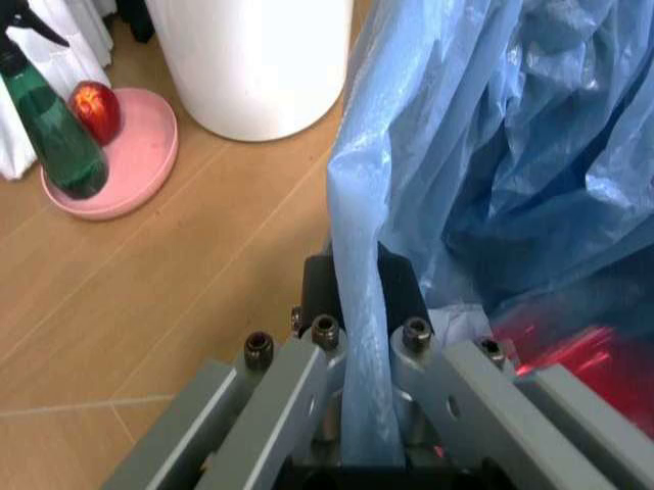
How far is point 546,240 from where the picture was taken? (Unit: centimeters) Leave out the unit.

21.0

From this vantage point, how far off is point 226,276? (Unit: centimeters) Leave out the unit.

48.9

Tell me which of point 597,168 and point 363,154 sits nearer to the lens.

point 363,154

